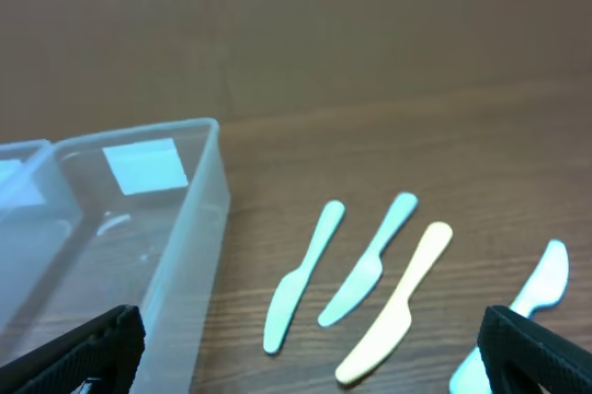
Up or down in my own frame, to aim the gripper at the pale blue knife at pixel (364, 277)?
down

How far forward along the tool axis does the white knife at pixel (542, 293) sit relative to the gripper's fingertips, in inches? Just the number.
5.5

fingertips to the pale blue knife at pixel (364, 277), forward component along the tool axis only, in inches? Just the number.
6.9

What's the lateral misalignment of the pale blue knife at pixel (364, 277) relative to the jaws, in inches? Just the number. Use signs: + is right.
1.9

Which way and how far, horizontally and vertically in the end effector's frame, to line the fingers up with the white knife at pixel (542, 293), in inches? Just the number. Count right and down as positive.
[6.9, 4.2]

